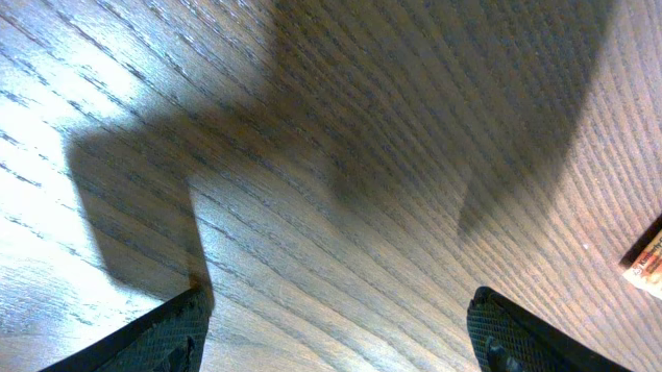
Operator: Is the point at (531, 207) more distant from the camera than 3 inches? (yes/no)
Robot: yes
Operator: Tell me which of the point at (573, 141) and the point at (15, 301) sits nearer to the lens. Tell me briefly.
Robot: The point at (15, 301), I think.
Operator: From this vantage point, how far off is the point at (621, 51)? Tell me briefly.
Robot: Approximately 3.7 inches.
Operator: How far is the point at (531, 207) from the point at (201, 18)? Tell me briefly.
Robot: Approximately 4.3 inches.
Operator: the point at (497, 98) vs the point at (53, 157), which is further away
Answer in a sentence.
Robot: I'd go with the point at (497, 98).
